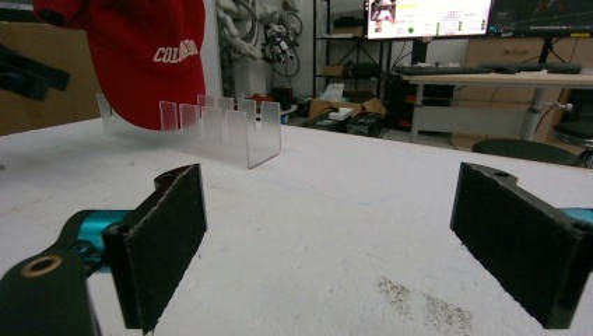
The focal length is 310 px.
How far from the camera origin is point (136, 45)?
15.25 inches

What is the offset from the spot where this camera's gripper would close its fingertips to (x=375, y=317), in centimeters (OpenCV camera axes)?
(3.3, 7.3, 4.8)

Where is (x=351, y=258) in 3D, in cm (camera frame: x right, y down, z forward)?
(3.7, 6.1, 20.5)

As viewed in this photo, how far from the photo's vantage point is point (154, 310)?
0.221 ft

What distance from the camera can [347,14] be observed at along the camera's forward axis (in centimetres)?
320.5

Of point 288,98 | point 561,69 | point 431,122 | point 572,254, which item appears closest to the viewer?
point 572,254

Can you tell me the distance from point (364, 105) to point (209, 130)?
2.400 m

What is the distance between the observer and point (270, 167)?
357 millimetres

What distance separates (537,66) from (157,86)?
5.730 feet

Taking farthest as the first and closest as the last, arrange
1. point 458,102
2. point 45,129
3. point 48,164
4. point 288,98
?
1. point 288,98
2. point 458,102
3. point 45,129
4. point 48,164

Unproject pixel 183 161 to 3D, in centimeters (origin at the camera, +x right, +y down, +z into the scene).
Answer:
(-13.9, -0.7, 37.4)

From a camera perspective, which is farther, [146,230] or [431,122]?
[431,122]

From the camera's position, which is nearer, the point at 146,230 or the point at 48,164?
the point at 146,230

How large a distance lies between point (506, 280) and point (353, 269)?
0.124 meters

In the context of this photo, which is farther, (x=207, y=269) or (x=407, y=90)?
(x=407, y=90)

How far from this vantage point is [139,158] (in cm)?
38.8

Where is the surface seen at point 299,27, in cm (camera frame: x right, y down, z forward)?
(4.1, -158.0, 342.1)

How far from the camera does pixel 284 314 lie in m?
0.163

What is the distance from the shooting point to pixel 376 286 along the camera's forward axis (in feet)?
0.595

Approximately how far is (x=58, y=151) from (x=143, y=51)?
18.5cm

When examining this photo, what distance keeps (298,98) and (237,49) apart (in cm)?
91.9

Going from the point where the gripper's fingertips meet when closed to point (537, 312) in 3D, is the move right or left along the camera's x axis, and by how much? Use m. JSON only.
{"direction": "right", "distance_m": 0.045}

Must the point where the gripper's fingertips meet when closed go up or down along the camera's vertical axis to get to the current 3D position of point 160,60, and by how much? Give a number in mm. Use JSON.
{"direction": "up", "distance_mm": 150}

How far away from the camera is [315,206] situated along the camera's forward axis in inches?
10.64

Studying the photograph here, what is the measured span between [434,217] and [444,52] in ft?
9.417

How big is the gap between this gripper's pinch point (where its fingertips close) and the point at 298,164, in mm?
250

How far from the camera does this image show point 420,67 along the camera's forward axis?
147.0 cm
